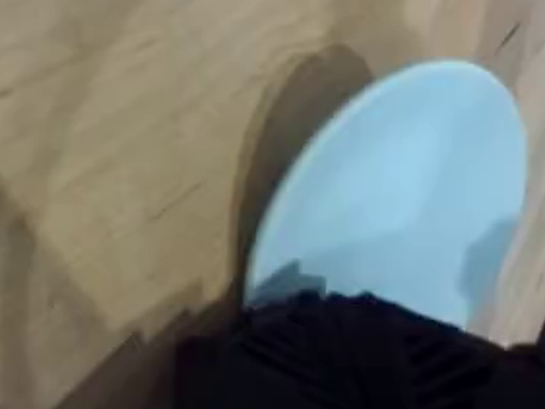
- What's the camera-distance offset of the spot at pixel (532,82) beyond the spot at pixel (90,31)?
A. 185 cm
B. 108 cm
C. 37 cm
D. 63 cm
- C.
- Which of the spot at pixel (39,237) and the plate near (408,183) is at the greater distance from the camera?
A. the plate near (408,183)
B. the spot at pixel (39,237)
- A.
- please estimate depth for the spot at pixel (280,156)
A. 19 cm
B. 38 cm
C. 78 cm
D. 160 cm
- A.
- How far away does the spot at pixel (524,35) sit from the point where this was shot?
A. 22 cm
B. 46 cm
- B.
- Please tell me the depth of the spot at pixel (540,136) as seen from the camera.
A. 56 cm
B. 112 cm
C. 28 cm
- A.
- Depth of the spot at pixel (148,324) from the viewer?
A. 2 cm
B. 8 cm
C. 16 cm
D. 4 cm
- C.
